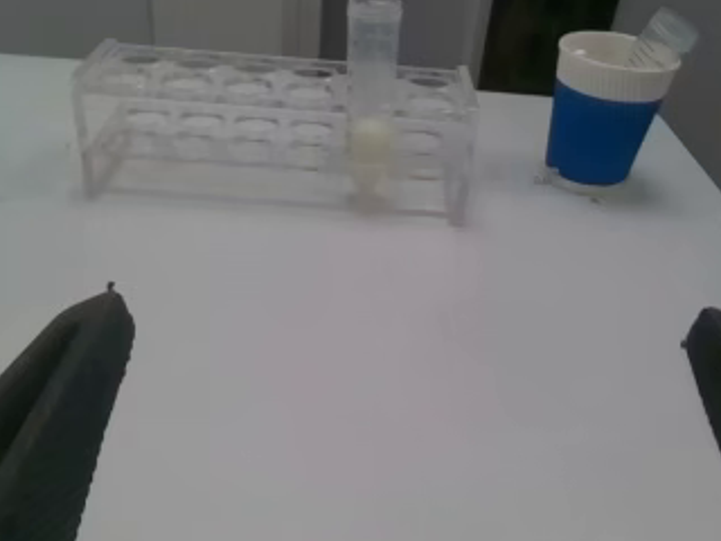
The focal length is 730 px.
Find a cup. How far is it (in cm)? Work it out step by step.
Position in the image: (611, 91)
Edges: (603, 187), (621, 34)
Size in pixels = sqrt((621 - 603)^2 + (187 - 34)^2) = 154 px
Real size ≈ 10.2 cm
Depth = focal length * real size / size in pixels = 730 * 10.2 / 154 = 48.4 cm
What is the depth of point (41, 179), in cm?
47.2
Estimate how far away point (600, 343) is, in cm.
37.5
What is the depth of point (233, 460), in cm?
29.7
